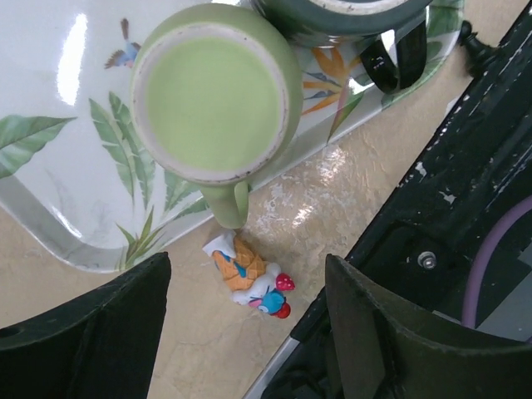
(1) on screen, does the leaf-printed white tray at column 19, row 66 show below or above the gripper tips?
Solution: above
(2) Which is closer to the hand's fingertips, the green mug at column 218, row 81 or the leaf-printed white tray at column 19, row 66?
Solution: the green mug
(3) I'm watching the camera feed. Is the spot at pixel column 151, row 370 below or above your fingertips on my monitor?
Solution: below
